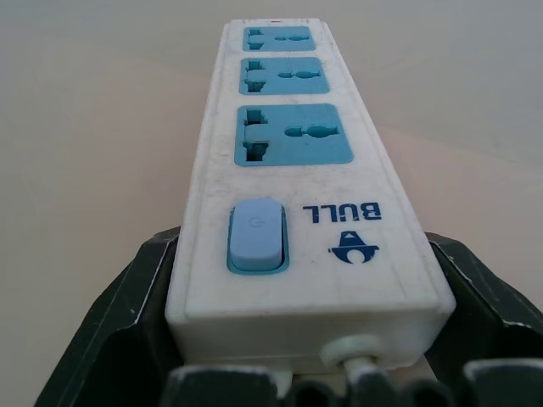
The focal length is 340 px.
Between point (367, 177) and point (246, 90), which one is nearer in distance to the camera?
point (367, 177)

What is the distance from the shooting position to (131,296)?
2.47 inches

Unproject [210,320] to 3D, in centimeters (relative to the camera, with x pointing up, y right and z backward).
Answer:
(-2.1, -1.0, -6.0)

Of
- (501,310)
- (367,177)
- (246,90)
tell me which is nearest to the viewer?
(501,310)

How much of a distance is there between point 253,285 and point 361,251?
0.074ft

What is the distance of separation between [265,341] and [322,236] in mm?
24

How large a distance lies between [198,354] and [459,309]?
0.052m

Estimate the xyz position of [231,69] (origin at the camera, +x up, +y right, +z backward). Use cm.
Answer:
(5.1, -1.4, -12.8)

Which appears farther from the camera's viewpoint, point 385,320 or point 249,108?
point 249,108

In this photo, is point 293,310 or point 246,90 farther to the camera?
point 246,90

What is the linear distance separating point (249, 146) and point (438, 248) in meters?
0.054

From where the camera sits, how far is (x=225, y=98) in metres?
0.112

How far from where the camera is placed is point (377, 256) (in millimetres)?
66

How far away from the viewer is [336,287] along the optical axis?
0.204ft

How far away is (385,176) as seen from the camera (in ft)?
0.269

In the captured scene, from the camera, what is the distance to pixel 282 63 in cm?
13.0

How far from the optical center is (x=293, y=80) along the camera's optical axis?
121 millimetres

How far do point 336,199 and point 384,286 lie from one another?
0.073 feet

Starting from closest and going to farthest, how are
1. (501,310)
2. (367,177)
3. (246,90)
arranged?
(501,310) → (367,177) → (246,90)

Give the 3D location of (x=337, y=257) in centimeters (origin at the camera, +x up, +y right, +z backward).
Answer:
(-1.1, 1.4, -6.6)

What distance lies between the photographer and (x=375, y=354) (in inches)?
2.64

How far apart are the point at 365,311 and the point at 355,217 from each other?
0.021m

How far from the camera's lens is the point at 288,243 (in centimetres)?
6.9
